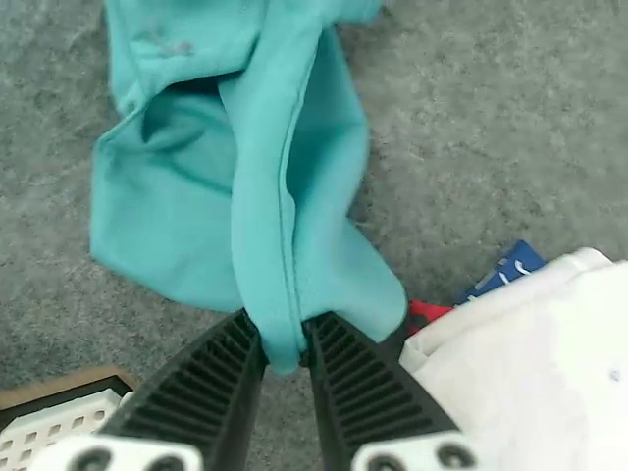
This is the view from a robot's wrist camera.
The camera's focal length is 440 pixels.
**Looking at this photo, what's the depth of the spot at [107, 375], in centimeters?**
24.0 cm

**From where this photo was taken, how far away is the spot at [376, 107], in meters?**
0.274 m

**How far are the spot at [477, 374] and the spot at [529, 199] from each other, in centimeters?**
13.7 cm

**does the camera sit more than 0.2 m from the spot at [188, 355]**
No

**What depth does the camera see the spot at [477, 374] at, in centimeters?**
23.6 cm

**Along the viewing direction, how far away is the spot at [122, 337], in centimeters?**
24.1 cm

